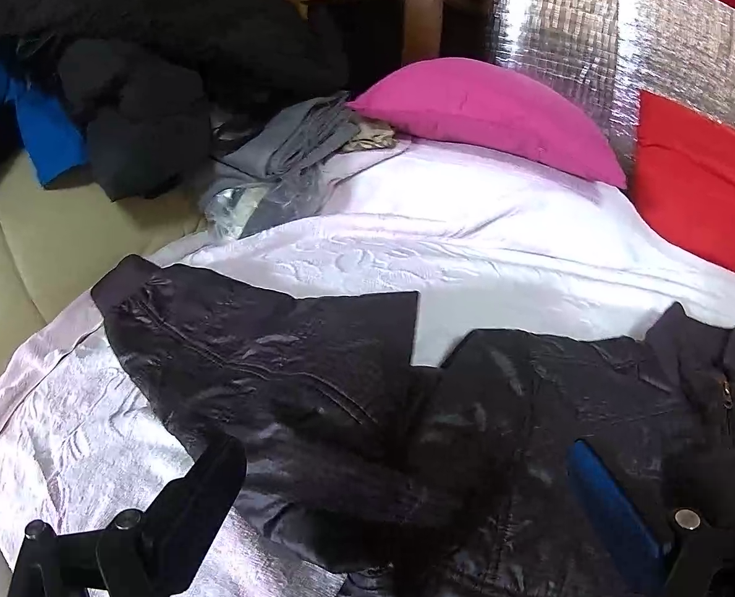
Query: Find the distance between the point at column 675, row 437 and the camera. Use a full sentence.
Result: The estimated depth of the point at column 675, row 437 from the camera is 20.2 cm.
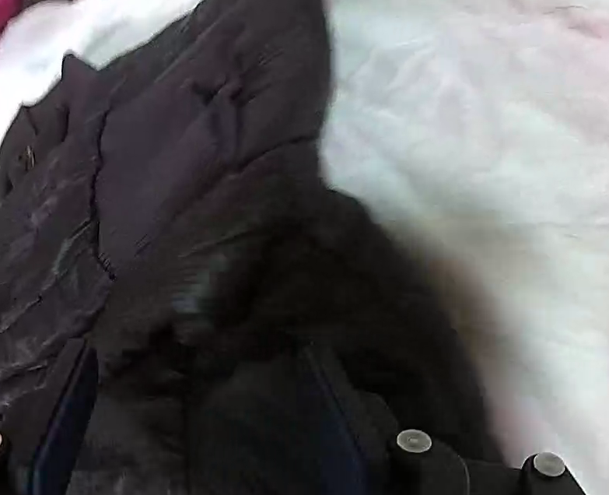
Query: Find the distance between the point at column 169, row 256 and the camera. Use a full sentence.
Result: The estimated depth of the point at column 169, row 256 from the camera is 14.8 cm.
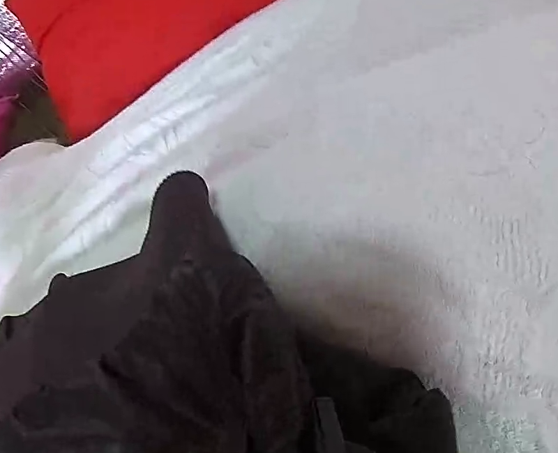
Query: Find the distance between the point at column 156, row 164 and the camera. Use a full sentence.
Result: The estimated depth of the point at column 156, row 164 from the camera is 34.5 cm.
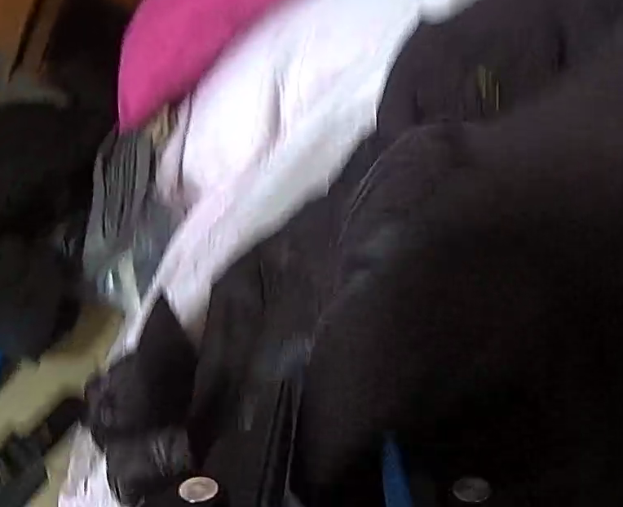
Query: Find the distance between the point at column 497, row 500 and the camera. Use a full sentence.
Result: The estimated depth of the point at column 497, row 500 from the camera is 6.7 cm.
